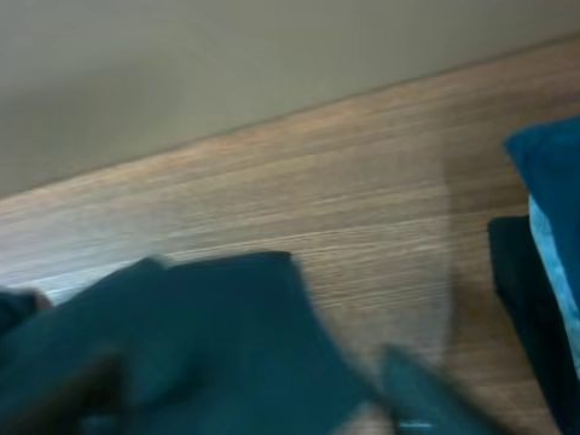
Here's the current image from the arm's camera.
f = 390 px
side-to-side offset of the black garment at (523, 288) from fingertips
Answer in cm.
right 17.2cm
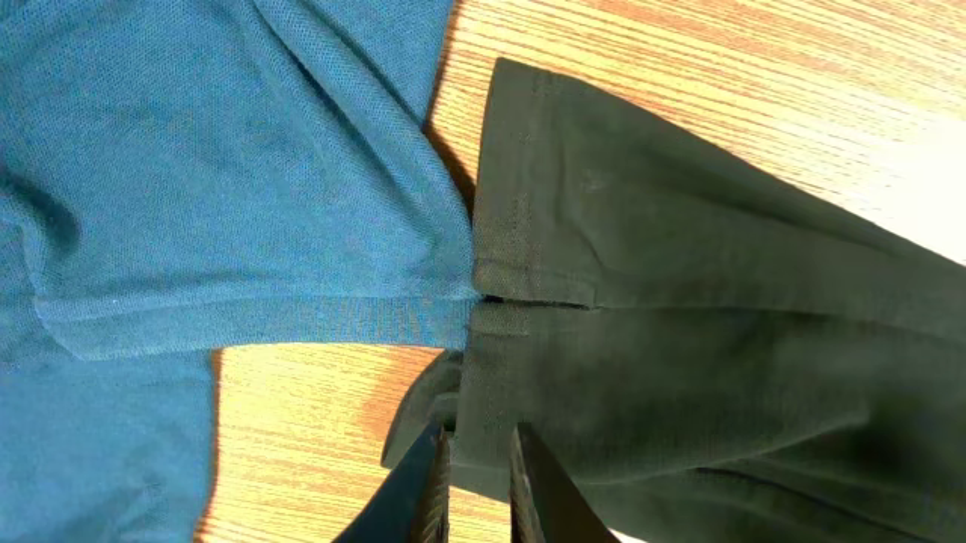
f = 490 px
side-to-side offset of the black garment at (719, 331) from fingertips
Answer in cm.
right 9.3cm
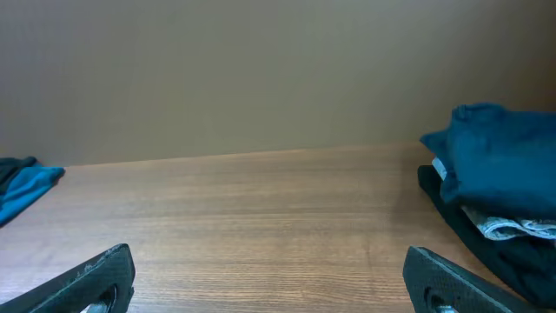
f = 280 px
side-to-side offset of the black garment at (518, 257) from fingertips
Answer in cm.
right 23.2cm
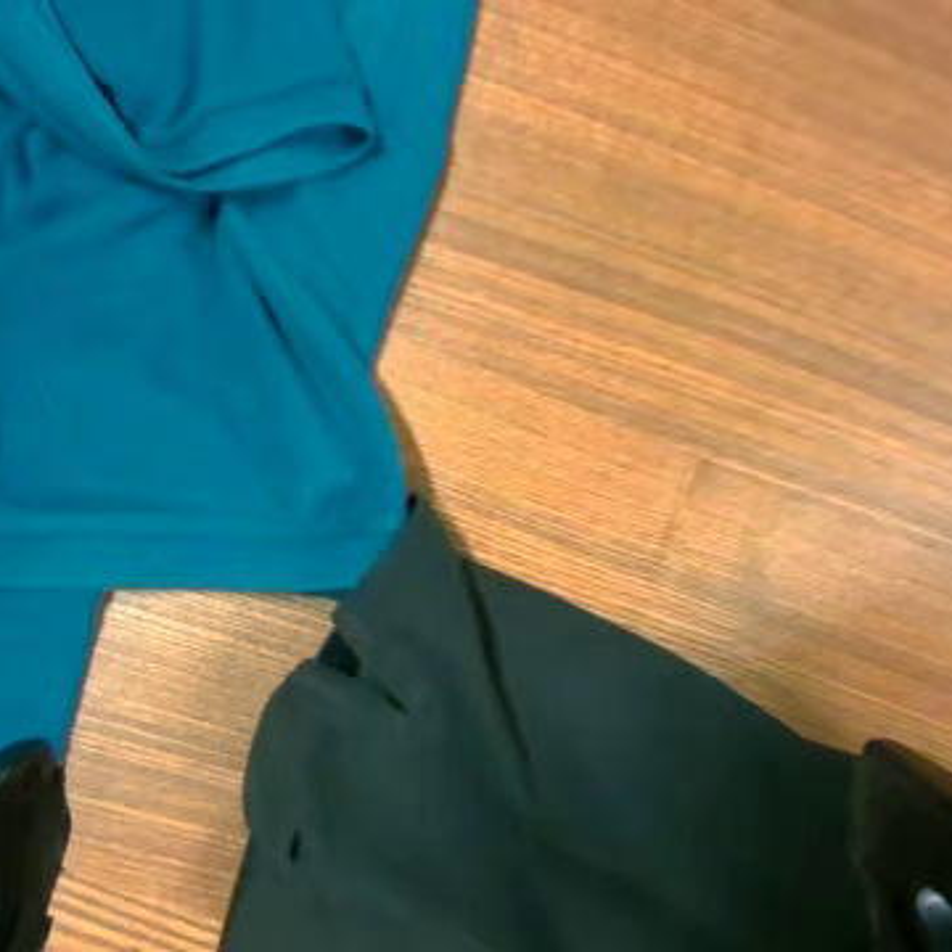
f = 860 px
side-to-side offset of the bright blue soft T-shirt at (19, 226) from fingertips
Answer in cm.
left 14.6cm
